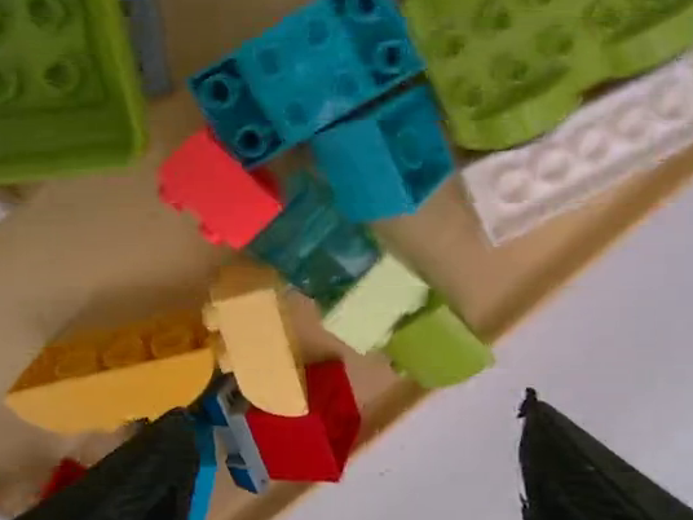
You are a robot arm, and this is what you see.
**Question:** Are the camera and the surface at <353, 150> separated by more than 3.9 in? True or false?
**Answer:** True

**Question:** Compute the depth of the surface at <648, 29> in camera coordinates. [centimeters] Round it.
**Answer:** 15 cm

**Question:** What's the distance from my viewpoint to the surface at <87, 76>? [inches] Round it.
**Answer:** 5 in

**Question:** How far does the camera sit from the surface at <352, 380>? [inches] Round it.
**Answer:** 8 in

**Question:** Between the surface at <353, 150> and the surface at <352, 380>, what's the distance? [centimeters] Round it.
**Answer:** 10 cm

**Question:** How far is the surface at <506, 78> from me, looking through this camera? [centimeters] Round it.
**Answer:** 15 cm

